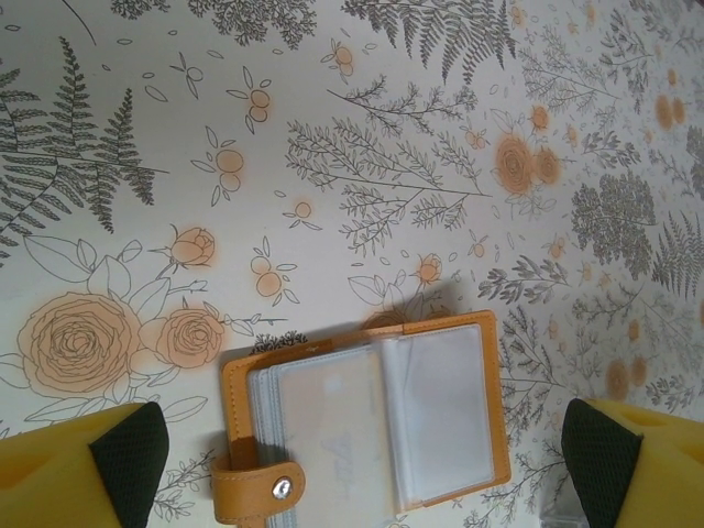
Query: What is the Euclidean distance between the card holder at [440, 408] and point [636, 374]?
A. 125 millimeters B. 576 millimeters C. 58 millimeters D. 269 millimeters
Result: D
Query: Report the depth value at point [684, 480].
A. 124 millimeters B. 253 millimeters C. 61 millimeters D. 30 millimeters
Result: C
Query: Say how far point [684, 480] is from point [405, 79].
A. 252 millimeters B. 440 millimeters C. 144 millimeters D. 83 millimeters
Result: A
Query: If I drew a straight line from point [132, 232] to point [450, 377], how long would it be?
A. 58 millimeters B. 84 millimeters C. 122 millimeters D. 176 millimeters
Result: D
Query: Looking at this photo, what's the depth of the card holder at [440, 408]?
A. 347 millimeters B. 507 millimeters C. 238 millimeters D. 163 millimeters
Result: C
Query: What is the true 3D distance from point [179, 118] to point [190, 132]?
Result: 8 millimeters
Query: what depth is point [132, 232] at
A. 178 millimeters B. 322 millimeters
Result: A
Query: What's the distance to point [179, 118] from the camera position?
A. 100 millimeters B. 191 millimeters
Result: B
